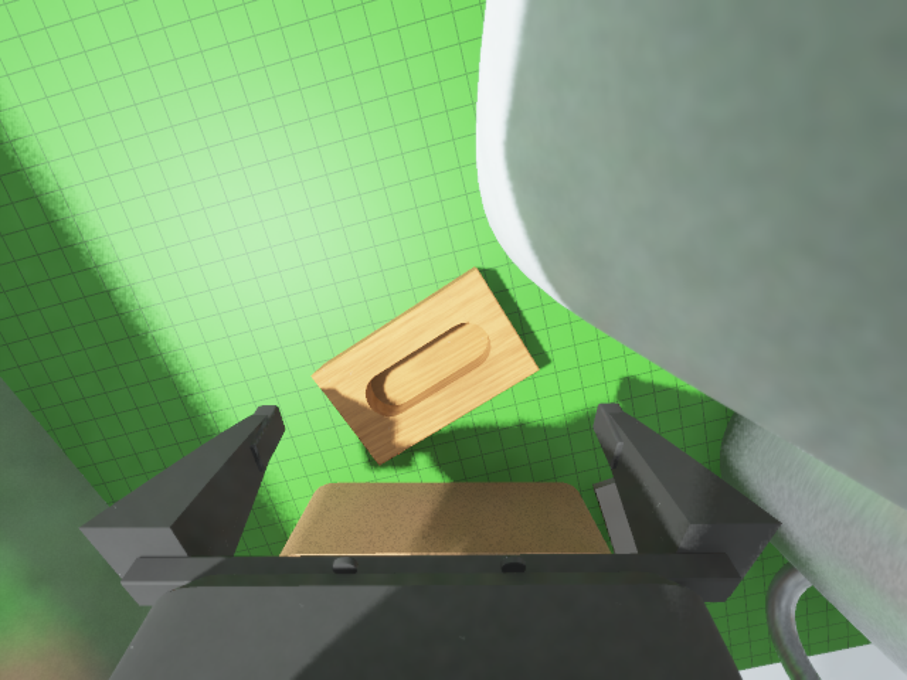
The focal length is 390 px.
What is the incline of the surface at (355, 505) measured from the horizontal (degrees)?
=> 90°
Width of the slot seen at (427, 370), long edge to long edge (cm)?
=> 1.9 centimeters
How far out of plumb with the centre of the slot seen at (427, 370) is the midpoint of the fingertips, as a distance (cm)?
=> 1.0 centimeters
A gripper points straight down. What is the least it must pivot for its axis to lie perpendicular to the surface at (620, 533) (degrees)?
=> 0°
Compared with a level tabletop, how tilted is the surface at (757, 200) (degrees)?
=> 90°
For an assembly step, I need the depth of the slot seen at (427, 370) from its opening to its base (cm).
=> 1.2 centimeters
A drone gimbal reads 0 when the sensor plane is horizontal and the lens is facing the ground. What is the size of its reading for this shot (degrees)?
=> 13°
